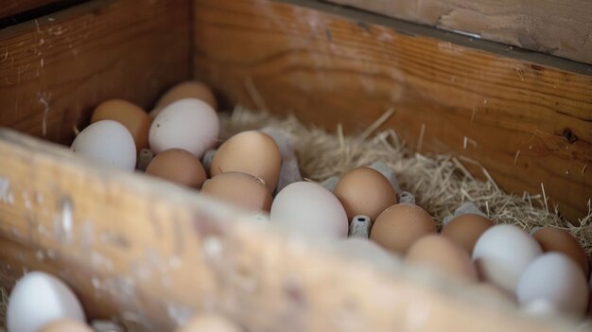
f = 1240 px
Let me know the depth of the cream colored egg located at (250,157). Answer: 88.5 centimetres.
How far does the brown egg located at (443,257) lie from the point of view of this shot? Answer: 72.9 centimetres.
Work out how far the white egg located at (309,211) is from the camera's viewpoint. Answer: 81.0 centimetres.
